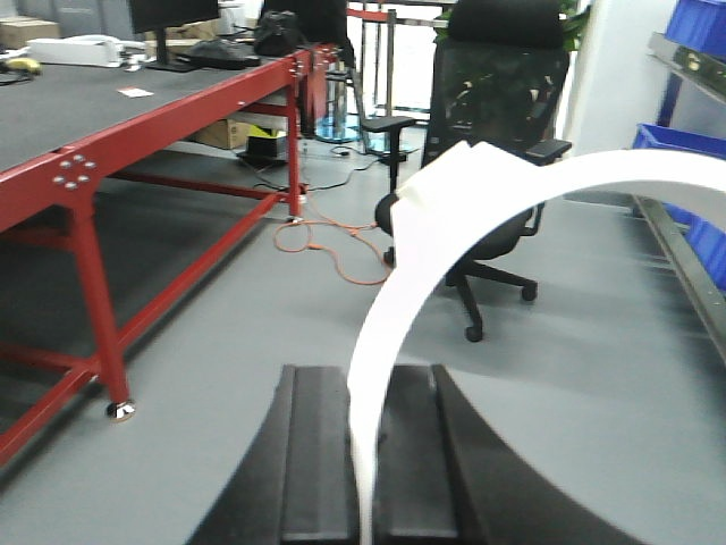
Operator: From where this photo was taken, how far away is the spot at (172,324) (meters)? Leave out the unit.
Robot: 1.97
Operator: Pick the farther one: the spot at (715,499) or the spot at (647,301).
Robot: spot at (647,301)
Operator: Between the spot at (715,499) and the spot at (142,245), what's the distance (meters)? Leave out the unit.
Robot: 2.24
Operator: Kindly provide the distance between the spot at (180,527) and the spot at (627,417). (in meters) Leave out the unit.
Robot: 1.25
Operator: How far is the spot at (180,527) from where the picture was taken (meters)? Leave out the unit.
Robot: 1.26
